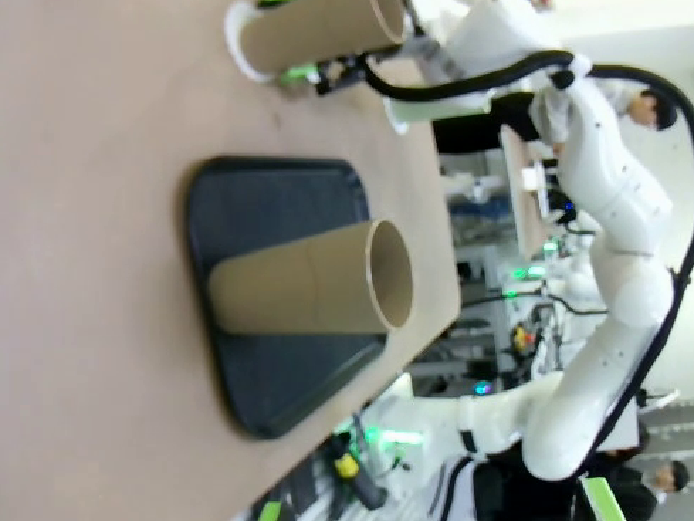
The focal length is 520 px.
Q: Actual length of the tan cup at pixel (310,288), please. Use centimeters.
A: It's about 17.0 cm long.
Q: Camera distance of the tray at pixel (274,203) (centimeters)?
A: About 51.7 cm from the camera.
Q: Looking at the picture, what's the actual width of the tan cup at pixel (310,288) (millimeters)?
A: Best guess: 74 mm.
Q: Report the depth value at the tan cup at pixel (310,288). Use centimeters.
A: Roughly 36.5 cm from the viewpoint.
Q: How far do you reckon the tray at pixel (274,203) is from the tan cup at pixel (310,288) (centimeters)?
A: They're about 19.0 cm apart.
